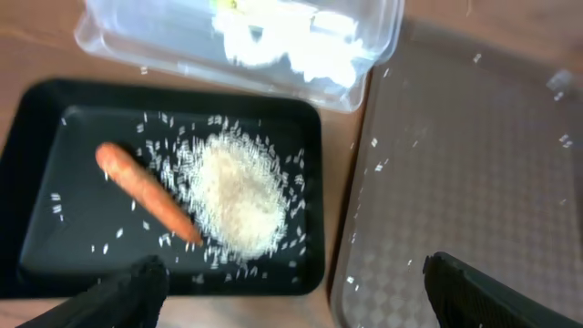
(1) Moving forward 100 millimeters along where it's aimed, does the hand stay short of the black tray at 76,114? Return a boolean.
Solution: True
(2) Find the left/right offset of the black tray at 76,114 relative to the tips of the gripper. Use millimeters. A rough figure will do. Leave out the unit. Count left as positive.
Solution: +221
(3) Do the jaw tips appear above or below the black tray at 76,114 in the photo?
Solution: Below
